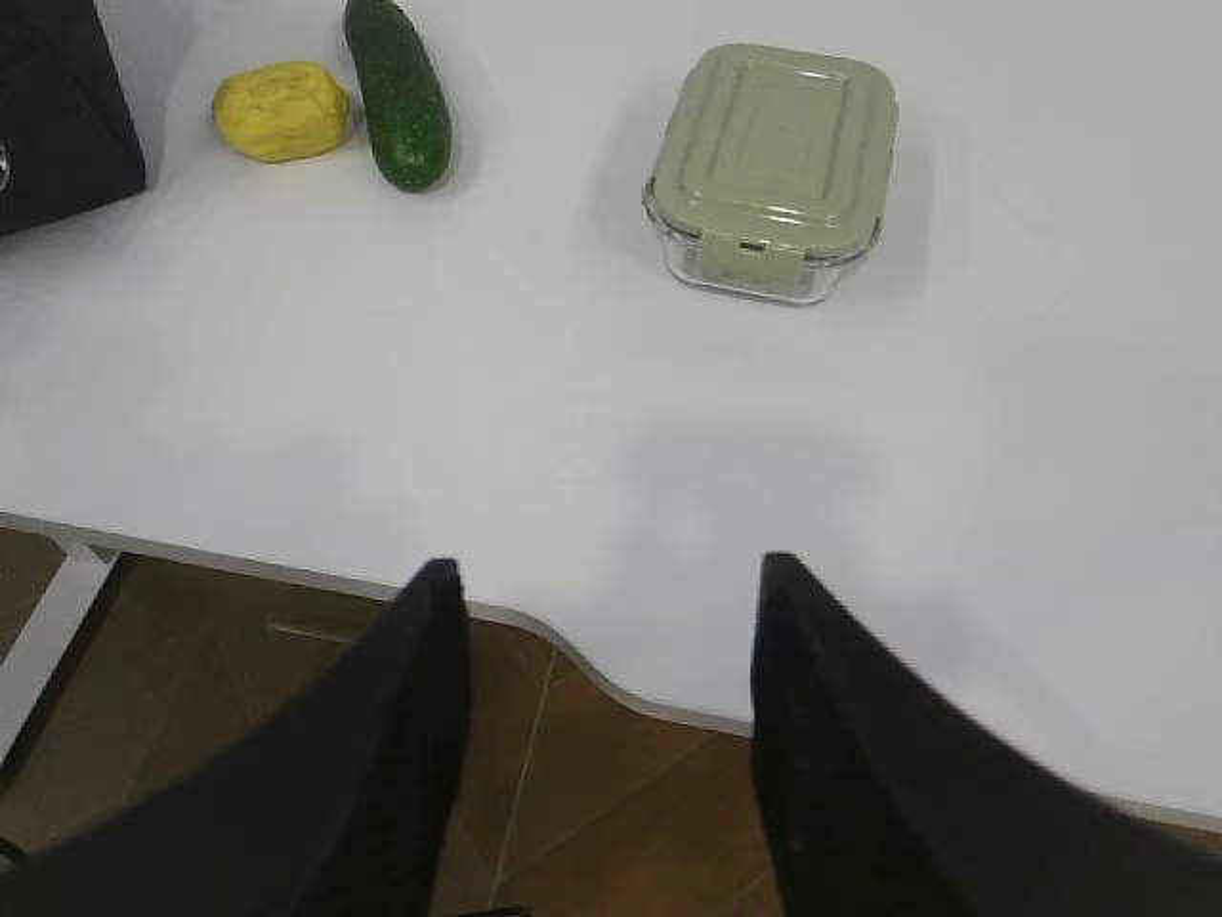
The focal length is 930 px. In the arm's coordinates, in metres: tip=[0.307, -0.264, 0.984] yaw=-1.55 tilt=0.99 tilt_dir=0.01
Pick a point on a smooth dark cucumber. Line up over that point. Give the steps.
Smooth dark cucumber: at (398, 90)
Where the gripper would land: (590, 866)
Gap right in the picture ≈ -0.096 m
Gap up in the picture ≈ 0.367 m
Picture right, in the arm's axes = (cos(yaw), sin(yaw)) = (cos(-1.55), sin(-1.55)) = (0.021, -1.000)
Picture up, in the arm's axes = (-sin(yaw), cos(yaw)) = (1.000, 0.021)
Move = gap right × picture right + gap up × picture up = -0.096 × (0.021, -1.000) + 0.367 × (1.000, 0.021) = (0.365, 0.104) m
Goal = tip + move = (0.307, -0.264) + (0.365, 0.104) = (0.672, -0.160) m
Distance to move = √(0.365² + 0.104²) = 0.380 m
Lined up before moving (within 0.02 m)? 0.380 ≥ 0.02, so no
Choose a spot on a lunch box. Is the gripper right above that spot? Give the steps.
Lunch box: at (772, 170)
Where the gripper would land: (590, 866)
Gap right in the picture ≈ 0.084 m
Gap up in the picture ≈ 0.276 m
Picture right, in the arm's axes = (cos(yaw), sin(yaw)) = (cos(-1.55), sin(-1.55)) = (0.021, -1.000)
Picture up, in the arm's axes = (-sin(yaw), cos(yaw)) = (1.000, 0.021)
Move = gap right × picture right + gap up × picture up = 0.084 × (0.021, -1.000) + 0.276 × (1.000, 0.021) = (0.278, -0.078) m
Goal = tip + move = (0.307, -0.264) + (0.278, -0.078) = (0.585, -0.342) m
Distance to move = √(0.278² + (-0.078)²) = 0.289 m
Lined up (within 0.02 m)? 0.289 ≥ 0.02, so no
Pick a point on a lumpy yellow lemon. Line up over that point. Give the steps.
Lumpy yellow lemon: at (283, 109)
Where the gripper would land: (590, 866)
Gap right in the picture ≈ -0.154 m
Gap up in the picture ≈ 0.355 m
Picture right, in the arm's axes = (cos(yaw), sin(yaw)) = (cos(-1.55), sin(-1.55)) = (0.021, -1.000)
Picture up, in the arm's axes = (-sin(yaw), cos(yaw)) = (1.000, 0.021)
Move = gap right × picture right + gap up × picture up = -0.154 × (0.021, -1.000) + 0.355 × (1.000, 0.021) = (0.352, 0.161) m
Goal = tip + move = (0.307, -0.264) + (0.352, 0.161) = (0.659, -0.103) m
Distance to move = √(0.352² + 0.161²) = 0.387 m
Lined up before moving (within 0.02 m)? 0.387 ≥ 0.02, so no
